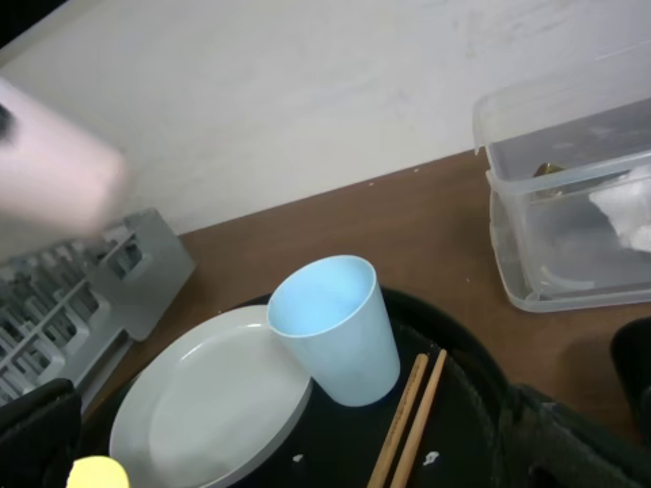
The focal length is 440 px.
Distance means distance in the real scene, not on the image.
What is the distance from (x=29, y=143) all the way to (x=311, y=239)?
1.182 ft

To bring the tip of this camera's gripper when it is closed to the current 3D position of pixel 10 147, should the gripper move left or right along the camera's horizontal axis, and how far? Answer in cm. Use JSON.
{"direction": "left", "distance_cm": 16.6}

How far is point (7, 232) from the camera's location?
0.853 meters

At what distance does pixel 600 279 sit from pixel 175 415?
0.343 metres

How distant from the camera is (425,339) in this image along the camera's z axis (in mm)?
334

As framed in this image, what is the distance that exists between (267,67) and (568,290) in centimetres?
44.2

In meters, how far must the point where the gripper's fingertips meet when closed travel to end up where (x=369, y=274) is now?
0.198

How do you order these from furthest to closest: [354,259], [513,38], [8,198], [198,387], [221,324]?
[513,38] → [221,324] → [198,387] → [354,259] → [8,198]

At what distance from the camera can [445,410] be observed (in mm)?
281

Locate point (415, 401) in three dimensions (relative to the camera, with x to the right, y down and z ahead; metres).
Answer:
(0.058, 0.103, 0.294)

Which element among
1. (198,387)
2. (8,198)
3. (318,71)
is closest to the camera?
(8,198)

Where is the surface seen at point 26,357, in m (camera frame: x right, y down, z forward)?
(-0.262, 0.100, 0.363)

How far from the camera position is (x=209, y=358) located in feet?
1.368

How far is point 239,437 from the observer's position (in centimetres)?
32.4

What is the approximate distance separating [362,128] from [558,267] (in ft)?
1.147

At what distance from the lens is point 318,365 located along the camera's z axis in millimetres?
279

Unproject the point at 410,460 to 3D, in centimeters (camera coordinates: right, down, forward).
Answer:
(4.8, 12.4, 25.7)

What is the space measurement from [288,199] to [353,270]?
399 mm

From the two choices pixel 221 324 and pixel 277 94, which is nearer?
pixel 221 324

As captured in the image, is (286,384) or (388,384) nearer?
(388,384)

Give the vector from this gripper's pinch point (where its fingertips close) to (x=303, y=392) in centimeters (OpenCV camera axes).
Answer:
(-0.9, 7.6, 23.4)

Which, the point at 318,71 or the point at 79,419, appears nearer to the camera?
the point at 79,419

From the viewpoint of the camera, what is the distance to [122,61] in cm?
60.5

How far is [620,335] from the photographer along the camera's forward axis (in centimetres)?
22.8

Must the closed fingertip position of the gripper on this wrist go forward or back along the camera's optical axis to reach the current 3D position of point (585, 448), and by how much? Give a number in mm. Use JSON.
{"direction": "back", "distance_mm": 22}

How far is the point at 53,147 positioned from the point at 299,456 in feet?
0.815

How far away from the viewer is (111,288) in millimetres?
444
